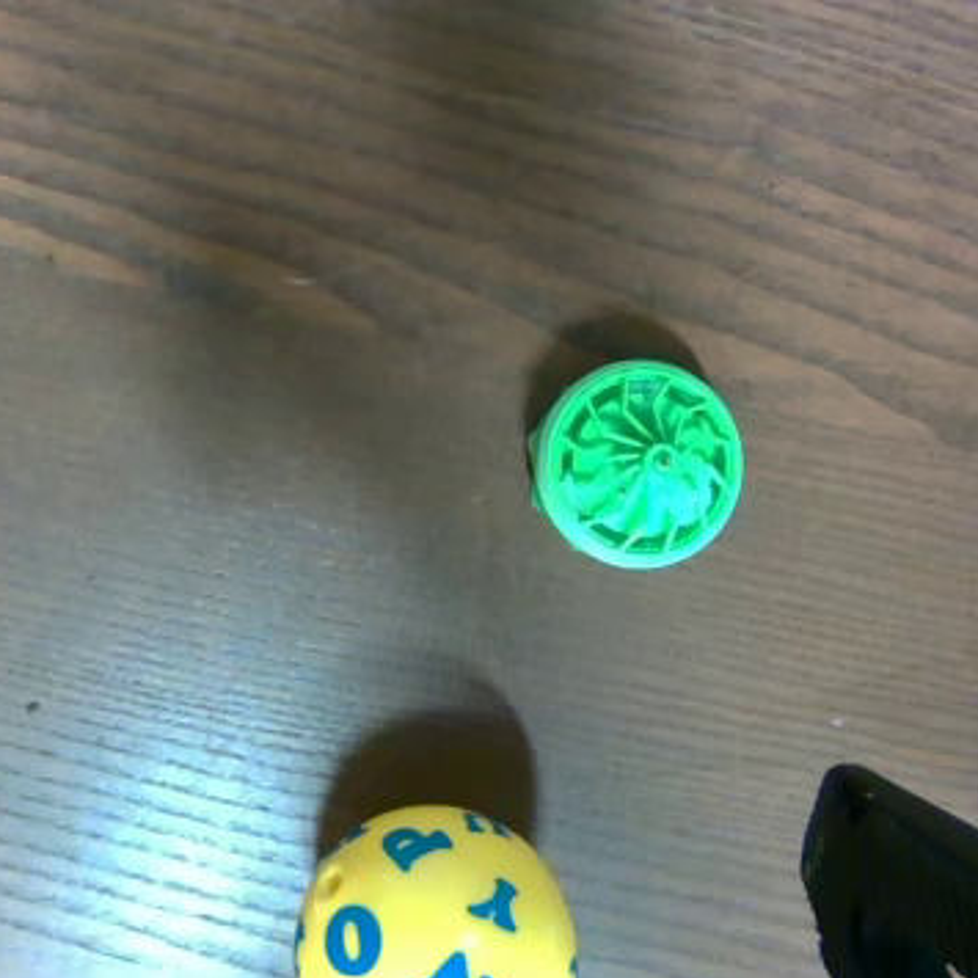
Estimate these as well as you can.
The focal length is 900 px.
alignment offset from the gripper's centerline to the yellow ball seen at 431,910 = 1.4 cm right, 8.9 cm down
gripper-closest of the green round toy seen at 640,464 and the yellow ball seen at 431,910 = the yellow ball
